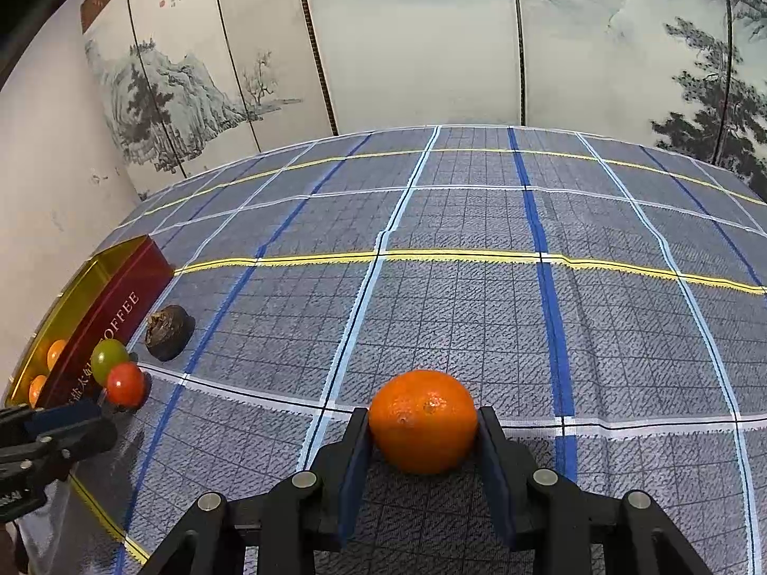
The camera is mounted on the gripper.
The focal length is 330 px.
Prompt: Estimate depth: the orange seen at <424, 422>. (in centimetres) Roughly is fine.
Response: Roughly 10 centimetres.

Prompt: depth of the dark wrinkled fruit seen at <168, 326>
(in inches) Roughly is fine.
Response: 6 inches or so.

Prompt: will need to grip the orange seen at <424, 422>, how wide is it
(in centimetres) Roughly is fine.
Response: That'd be about 4 centimetres.

